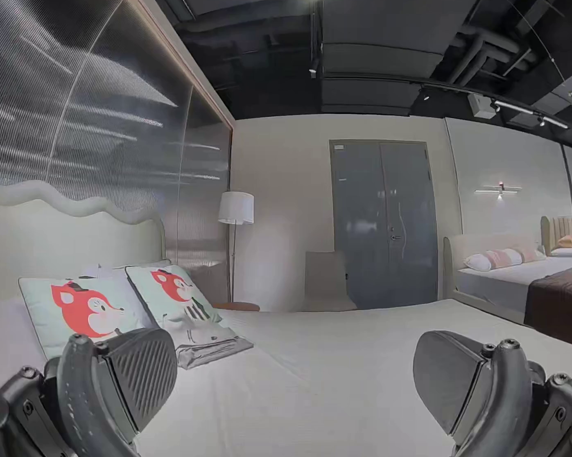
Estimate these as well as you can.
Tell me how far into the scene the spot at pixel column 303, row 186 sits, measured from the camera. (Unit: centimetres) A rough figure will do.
Approximately 300 centimetres.

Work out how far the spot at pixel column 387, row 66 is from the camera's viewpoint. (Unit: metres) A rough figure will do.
Approximately 1.97 metres.

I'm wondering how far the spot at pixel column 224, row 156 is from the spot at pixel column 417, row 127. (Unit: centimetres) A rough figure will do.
Approximately 281 centimetres.

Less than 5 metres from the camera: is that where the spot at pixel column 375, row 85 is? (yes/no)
Yes.

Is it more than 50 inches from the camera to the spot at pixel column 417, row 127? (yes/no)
Yes.

